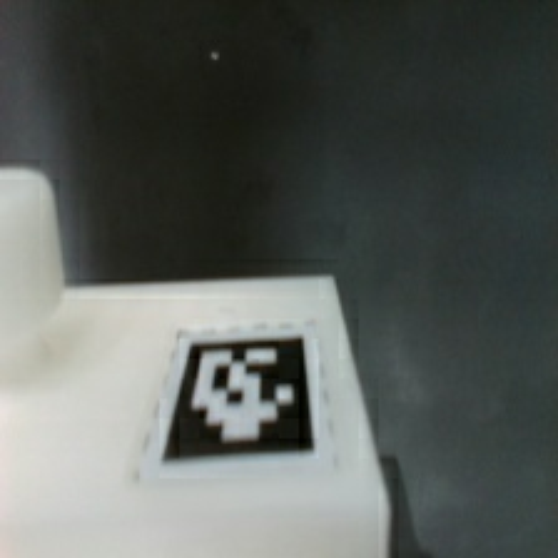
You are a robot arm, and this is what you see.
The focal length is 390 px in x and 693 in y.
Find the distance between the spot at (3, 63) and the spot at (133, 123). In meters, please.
0.040 metres

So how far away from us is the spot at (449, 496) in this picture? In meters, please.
0.161 metres

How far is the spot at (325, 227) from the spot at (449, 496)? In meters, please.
0.084 metres

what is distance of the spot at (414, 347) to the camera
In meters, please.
0.148 metres

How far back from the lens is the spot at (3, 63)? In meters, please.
0.122 metres

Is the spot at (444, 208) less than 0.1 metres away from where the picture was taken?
no

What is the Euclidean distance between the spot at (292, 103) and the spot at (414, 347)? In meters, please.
0.069 metres

